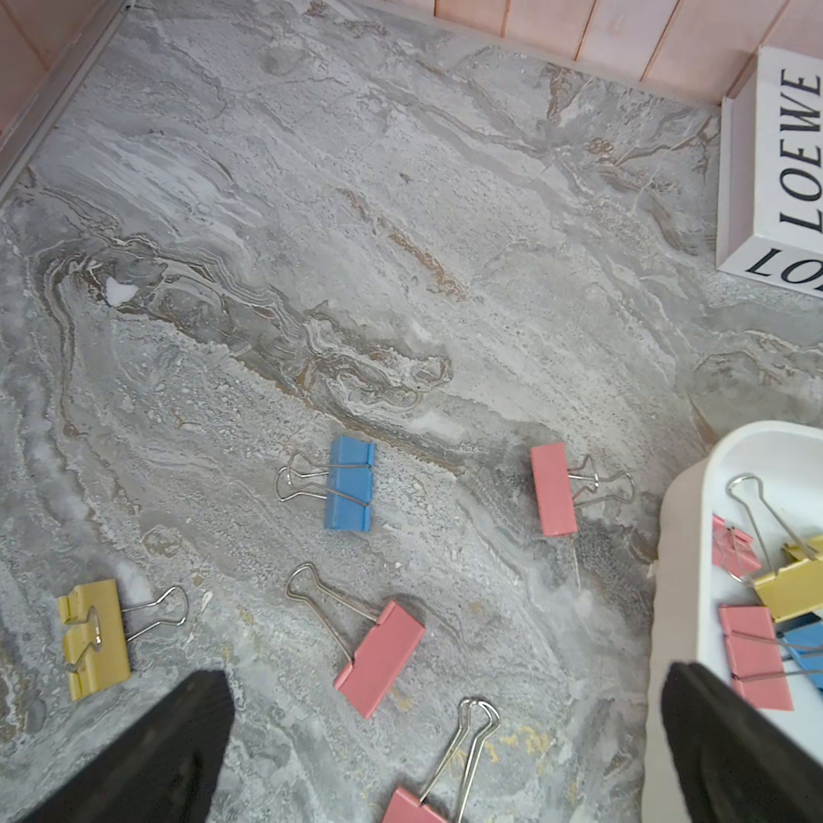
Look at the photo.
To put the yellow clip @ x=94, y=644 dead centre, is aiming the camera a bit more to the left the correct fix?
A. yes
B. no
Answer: A.
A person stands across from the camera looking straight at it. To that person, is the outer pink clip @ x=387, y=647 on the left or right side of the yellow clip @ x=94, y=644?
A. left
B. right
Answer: A.
